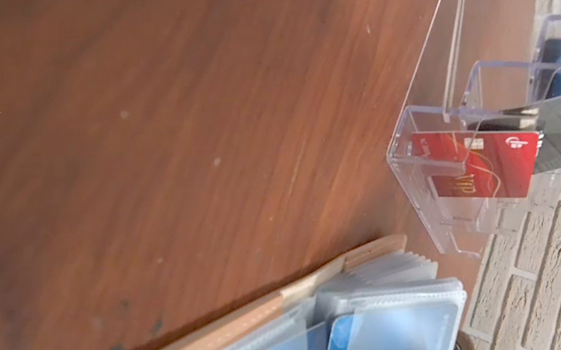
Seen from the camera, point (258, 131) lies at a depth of 108 millimeters.
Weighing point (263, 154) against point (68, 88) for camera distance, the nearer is point (68, 88).
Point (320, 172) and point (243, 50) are 48 millimeters apart.
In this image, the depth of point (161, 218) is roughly 90 millimeters.
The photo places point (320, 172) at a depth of 137 millimeters.
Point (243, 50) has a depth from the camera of 98 millimeters.
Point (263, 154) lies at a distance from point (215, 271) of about 26 millimeters.
